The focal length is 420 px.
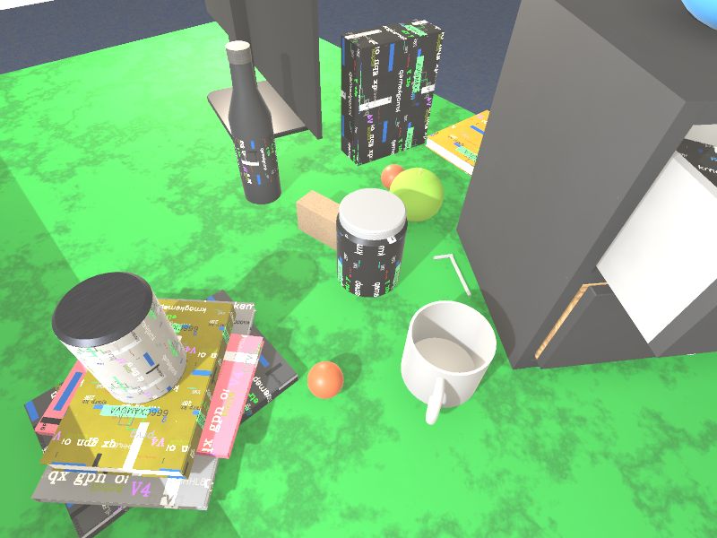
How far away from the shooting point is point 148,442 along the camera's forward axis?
1.213 ft

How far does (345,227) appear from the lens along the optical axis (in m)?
0.48

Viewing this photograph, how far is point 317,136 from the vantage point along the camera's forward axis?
0.62m

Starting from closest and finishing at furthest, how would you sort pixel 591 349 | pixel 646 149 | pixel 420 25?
pixel 646 149 < pixel 591 349 < pixel 420 25

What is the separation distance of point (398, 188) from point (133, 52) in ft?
2.81

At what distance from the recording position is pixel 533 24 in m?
0.40

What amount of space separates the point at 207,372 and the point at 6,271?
376 millimetres

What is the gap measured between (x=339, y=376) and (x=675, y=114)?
0.35 meters

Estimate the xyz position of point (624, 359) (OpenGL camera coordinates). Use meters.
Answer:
(0.308, -0.104, -0.486)

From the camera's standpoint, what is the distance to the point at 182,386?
405 millimetres

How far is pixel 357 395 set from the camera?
1.537ft

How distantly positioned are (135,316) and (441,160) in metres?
0.60

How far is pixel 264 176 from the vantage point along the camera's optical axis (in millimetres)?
639

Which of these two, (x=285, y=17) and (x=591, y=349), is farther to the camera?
(x=285, y=17)

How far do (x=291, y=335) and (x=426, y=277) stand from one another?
0.20 metres

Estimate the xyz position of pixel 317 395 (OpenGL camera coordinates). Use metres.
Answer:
(-0.043, -0.135, -0.446)

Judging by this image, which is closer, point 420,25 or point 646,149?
point 646,149

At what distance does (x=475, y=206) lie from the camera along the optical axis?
1.870ft

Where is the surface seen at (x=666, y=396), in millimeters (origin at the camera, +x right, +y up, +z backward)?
(353, -146, -480)

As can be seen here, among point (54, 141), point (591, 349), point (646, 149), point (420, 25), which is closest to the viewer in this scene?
point (646, 149)

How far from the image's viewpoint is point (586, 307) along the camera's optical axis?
15.29 inches

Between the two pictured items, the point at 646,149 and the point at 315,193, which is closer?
the point at 646,149

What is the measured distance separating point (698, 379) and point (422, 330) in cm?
33.2
